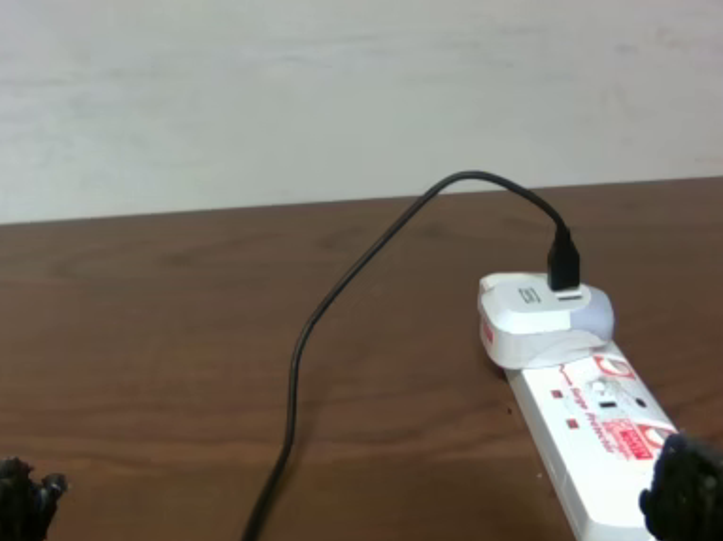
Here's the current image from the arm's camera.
Which lies at a shorter distance from the camera: the spot at pixel (89, 10) or the spot at pixel (189, 393)? spot at pixel (189, 393)
I'd like to know the distance between the spot at pixel (357, 502) and the spot at pixel (218, 285). (Unit: m) No need to be exact. 0.25
From the camera, how far is the spot at pixel (38, 180), in m? No need to be exact. 0.60
I want the one farther from the camera, the spot at pixel (357, 502) or the spot at pixel (218, 285). spot at pixel (218, 285)
